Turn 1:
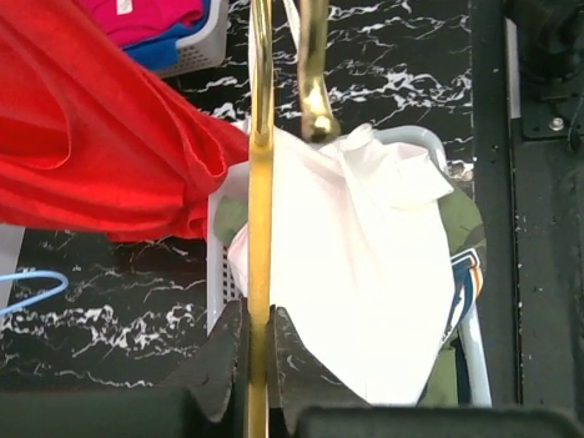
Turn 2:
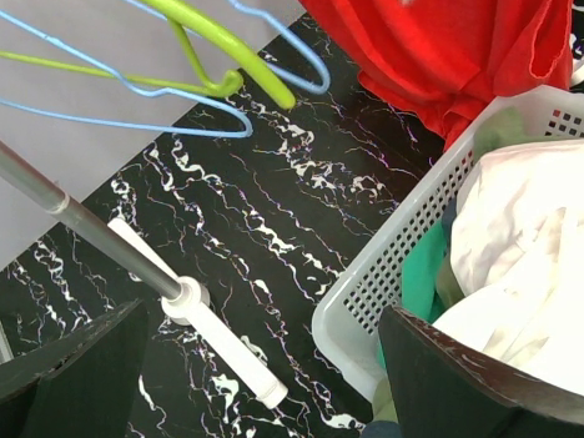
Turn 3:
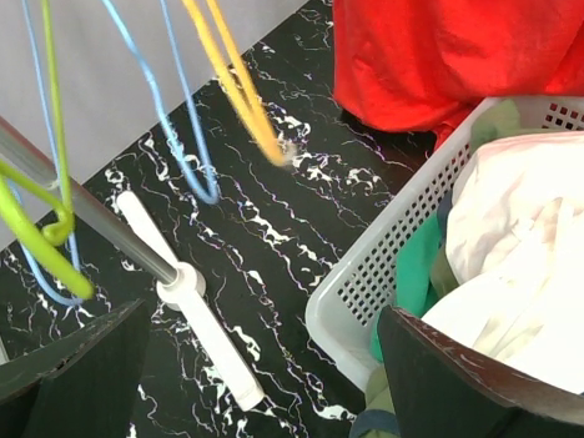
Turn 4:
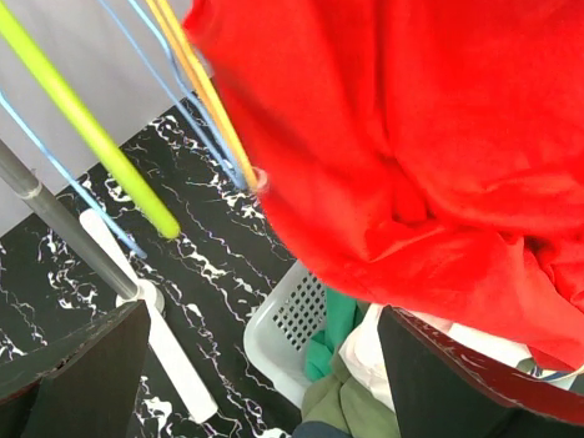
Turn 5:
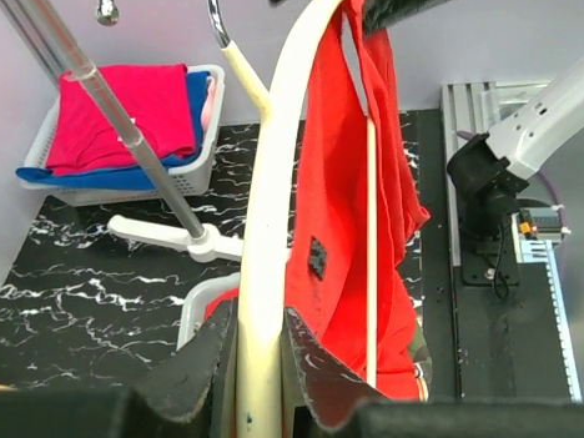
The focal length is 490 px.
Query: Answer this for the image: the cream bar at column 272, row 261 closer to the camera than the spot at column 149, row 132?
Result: yes
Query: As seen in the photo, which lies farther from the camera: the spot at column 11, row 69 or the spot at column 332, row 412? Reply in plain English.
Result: The spot at column 11, row 69 is the farther one.
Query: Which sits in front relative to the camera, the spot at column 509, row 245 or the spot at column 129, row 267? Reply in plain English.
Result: The spot at column 509, row 245 is the nearer one.
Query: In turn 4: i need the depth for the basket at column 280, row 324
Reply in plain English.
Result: Approximately 20.3 inches.
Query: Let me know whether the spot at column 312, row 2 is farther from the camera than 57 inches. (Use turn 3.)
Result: no
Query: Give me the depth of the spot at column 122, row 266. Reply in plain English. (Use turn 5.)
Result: Somewhere near 31.3 inches.
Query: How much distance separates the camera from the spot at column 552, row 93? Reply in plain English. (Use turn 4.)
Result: 10.7 inches from the camera.
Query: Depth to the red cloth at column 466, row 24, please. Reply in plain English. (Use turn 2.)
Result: That's 19.9 inches.
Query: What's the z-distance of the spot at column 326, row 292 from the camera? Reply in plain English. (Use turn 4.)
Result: It's roughly 21.0 inches from the lens.
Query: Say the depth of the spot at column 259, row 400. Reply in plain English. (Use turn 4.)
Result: 21.5 inches.
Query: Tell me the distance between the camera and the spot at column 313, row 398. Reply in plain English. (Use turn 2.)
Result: The camera is 20.6 inches from the spot at column 313, row 398.
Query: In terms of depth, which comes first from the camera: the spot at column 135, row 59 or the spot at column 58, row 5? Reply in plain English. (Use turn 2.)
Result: The spot at column 58, row 5, by the look of it.
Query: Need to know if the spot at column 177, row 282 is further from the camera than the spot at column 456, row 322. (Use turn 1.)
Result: yes
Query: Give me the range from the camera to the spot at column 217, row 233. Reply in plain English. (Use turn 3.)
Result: I'd say 25.8 inches.
